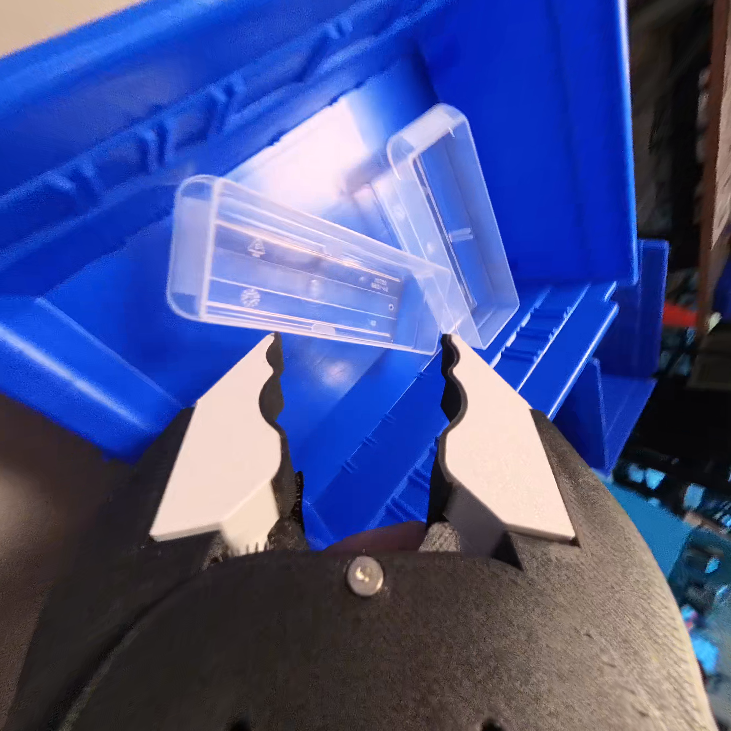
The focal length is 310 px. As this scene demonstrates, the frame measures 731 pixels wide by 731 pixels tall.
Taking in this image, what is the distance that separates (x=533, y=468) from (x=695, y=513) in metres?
2.965

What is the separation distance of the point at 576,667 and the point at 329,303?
0.504ft

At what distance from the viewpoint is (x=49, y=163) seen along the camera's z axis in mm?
67

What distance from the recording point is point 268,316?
0.491 ft

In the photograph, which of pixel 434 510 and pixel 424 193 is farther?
pixel 424 193

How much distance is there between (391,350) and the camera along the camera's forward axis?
0.772 ft

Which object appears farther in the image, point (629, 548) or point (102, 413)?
point (102, 413)

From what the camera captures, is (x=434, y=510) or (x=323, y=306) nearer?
(x=434, y=510)

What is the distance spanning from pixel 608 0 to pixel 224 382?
235mm

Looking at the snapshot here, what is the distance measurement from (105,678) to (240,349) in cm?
14.6

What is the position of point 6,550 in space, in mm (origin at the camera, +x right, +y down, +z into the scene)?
(-157, 81, 134)

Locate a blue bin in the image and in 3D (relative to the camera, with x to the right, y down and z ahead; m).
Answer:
[118,118], at (-0.057, -0.057, 0.070)

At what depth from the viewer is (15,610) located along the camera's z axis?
13.9cm

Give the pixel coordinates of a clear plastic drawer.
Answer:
(300,276)

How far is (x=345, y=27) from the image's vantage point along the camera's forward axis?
0.105m

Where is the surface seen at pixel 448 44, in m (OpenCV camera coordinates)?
(0.050, -0.192, 0.184)

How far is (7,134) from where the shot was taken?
0.182 ft

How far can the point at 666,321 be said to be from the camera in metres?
3.194

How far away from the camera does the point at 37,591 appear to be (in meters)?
0.142
